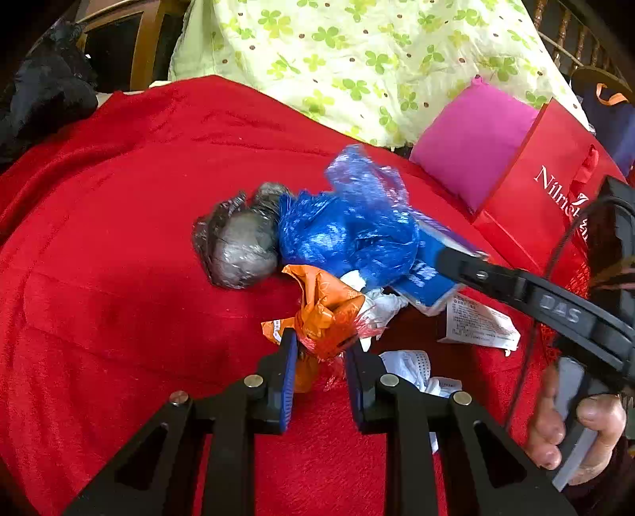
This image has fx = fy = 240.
What's the distance between the spot at column 511, row 325 and the spot at column 353, row 127? In cm, please. approx 70.2 cm
Is the spot at column 353, row 127 further back in the scene than the spot at column 496, row 408? Answer yes or no. Yes
Find the depth of the spot at column 325, row 156. In cm, please. 39.1 cm.
Hey, which is nearer the camera, the spot at column 224, row 235 or the spot at column 511, row 325? The spot at column 224, row 235 is closer.
Where along the depth axis is the spot at column 404, row 91, counting from the camera? In cm, please. 65.0 cm, roughly.
How far off is the spot at column 489, row 389 from whoever took this picture? In cm, please. Somewhere near 16.6 cm.
